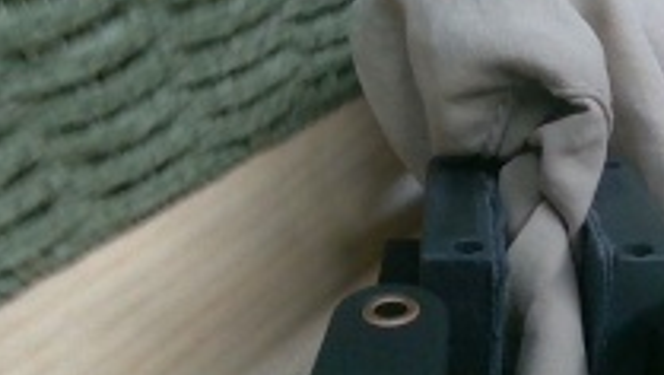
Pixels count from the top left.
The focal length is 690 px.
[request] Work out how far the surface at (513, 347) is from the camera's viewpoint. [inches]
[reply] ~3.3 inches
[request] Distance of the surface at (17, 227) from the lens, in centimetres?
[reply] ~15.2 centimetres
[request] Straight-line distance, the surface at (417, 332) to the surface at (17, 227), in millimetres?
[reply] ~108 millimetres
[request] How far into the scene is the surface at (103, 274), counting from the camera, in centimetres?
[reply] ~16.6 centimetres
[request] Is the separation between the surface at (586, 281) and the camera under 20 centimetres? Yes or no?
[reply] yes
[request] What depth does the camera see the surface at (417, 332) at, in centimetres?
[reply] ~7.0 centimetres
